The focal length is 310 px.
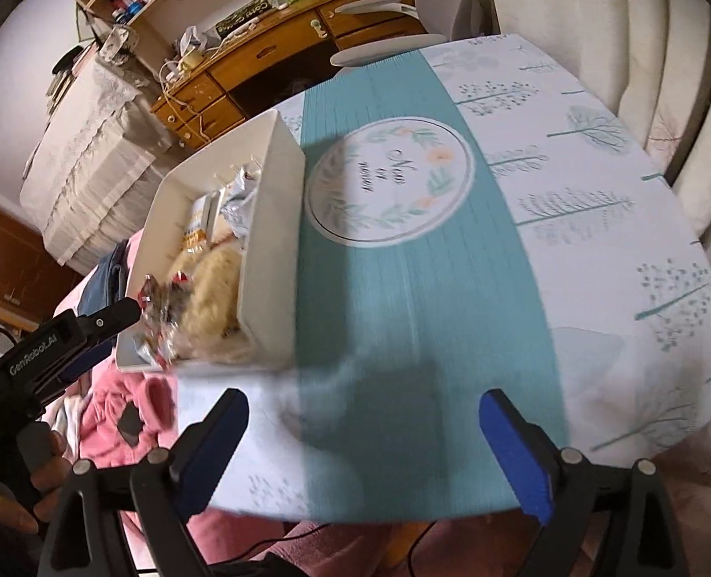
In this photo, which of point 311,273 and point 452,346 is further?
point 311,273

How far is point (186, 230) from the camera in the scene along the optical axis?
43.5cm

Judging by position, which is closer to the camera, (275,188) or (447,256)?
(447,256)

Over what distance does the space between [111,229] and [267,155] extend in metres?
1.748

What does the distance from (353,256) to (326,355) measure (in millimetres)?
100

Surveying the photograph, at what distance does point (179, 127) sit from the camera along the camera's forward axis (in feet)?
3.526

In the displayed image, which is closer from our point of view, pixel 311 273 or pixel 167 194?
pixel 311 273

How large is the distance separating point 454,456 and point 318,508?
13.1 centimetres

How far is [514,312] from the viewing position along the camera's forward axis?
0.737 ft

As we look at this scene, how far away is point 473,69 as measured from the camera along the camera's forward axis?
354 mm

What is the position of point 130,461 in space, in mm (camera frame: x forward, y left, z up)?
(521, 573, -422)

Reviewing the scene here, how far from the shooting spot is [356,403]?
0.248 metres

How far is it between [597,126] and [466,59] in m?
0.241

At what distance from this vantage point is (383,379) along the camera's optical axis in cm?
24.7

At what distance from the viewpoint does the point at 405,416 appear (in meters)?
0.229

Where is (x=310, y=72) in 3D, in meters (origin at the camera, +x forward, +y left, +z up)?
(1.365, 0.252, 1.188)

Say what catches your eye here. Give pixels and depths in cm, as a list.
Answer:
- round floral emblem (390,182): 32.3 cm
- bin (272,242): 28.0 cm
- teal runner (412,311): 25.9 cm

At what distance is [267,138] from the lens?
371mm
